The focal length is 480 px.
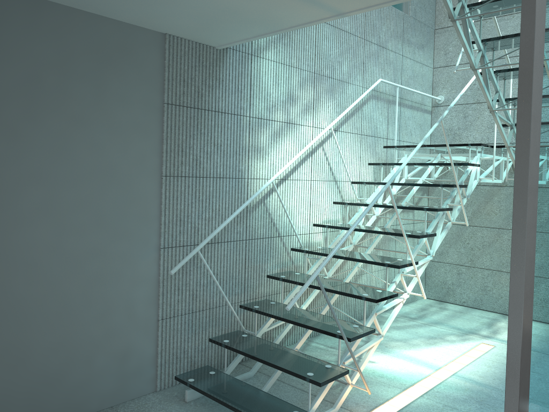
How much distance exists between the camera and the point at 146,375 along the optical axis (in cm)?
263

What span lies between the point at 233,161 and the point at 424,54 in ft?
9.26

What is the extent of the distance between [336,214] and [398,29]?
1.91 metres

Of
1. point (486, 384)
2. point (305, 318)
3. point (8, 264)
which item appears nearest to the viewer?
point (8, 264)

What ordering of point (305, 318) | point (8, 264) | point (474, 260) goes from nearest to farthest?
point (8, 264) → point (305, 318) → point (474, 260)

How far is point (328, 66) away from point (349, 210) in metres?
1.18

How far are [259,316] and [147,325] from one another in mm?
864

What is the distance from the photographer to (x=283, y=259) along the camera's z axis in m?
3.40

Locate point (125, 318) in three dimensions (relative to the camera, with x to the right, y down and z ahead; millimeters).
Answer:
(-793, 684, 2523)

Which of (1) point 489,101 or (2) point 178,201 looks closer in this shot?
(2) point 178,201

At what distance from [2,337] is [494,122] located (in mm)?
4319

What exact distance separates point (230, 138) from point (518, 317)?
224cm

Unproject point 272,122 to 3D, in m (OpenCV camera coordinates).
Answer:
(-0.01, -0.46, 3.26)

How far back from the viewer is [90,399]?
2401 mm

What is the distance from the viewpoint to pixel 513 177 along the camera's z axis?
444 centimetres

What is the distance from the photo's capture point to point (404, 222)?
4665mm

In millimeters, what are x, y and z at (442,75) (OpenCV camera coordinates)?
(1734, -1181, 4919)

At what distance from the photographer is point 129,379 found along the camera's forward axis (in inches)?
101

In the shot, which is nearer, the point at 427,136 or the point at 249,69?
the point at 427,136

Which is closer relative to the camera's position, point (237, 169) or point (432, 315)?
point (237, 169)

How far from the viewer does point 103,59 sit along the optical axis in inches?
93.8

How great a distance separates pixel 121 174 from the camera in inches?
97.5

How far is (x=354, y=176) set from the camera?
13.2 ft
